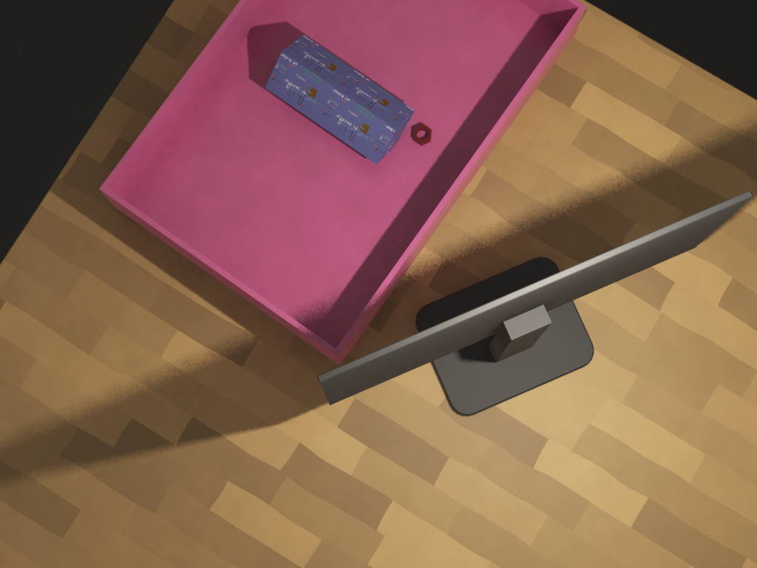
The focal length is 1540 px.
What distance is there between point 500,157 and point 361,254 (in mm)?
247

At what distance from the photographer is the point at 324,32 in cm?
226.1

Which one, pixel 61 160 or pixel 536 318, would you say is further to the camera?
pixel 61 160

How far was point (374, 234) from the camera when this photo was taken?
7.265 ft

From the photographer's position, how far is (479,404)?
85.41 inches

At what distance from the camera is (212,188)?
87.63 inches

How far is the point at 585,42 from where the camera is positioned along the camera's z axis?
2.261 m

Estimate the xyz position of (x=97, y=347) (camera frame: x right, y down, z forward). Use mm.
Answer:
(-401, 91, 2194)

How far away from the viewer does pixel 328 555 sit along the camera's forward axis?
2147mm

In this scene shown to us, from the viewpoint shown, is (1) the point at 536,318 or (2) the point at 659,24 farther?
(2) the point at 659,24

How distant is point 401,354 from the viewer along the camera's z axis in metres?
1.789

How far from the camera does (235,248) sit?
221.2 cm

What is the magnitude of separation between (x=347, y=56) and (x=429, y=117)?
151mm

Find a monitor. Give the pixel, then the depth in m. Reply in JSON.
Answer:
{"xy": [517, 322], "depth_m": 1.915}

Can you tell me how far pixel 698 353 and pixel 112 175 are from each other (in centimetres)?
86.1

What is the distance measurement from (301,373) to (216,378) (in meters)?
0.120

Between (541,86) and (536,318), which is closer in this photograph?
(536,318)

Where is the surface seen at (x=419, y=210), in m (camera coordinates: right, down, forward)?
(0.059, -0.106, 2.220)
